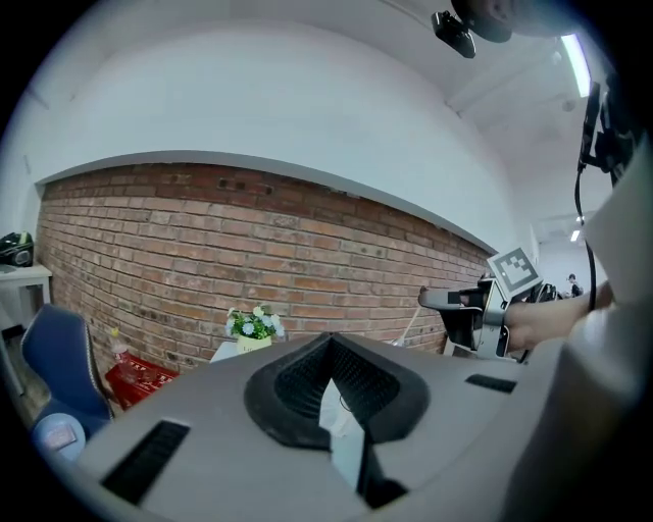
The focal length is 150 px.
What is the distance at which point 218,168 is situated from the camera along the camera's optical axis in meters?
0.504

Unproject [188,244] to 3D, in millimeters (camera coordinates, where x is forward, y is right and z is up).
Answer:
(478, -528, 59)

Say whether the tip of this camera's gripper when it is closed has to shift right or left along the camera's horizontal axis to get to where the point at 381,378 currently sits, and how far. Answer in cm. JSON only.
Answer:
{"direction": "right", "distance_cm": 1.8}

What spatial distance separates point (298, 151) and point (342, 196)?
27.0cm

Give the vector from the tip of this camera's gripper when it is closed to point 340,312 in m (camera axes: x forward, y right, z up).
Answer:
(0.531, 0.056, -0.176)

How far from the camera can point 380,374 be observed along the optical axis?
0.200 ft

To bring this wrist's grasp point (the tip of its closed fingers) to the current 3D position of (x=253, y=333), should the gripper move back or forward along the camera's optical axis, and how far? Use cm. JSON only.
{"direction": "forward", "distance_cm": 32.8}

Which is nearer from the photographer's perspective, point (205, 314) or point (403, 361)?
point (403, 361)

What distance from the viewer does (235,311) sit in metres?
0.527

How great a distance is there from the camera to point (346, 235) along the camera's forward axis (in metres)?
0.655

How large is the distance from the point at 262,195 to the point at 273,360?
2.032ft

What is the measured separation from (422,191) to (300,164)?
56.3cm

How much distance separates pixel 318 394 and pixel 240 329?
1.567 feet

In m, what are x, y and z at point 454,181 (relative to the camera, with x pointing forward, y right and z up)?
(0.718, 0.789, 0.475)

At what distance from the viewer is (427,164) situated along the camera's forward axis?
64.0 cm

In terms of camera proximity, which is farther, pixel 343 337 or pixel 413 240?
pixel 413 240

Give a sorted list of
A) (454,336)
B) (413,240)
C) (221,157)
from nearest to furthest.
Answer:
(454,336)
(221,157)
(413,240)

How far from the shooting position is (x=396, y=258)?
72.9 centimetres

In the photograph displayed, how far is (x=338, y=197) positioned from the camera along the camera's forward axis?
646mm

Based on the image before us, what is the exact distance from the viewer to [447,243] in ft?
2.814

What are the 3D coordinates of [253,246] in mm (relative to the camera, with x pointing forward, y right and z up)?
(551, -271, 50)

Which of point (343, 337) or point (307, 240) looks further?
point (307, 240)

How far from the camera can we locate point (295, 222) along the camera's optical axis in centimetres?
59.6

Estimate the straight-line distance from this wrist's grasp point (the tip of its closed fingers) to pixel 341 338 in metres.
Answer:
0.013

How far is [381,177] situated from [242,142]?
1.714 ft

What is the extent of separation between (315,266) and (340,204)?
29.1cm

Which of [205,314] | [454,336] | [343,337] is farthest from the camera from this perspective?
[205,314]
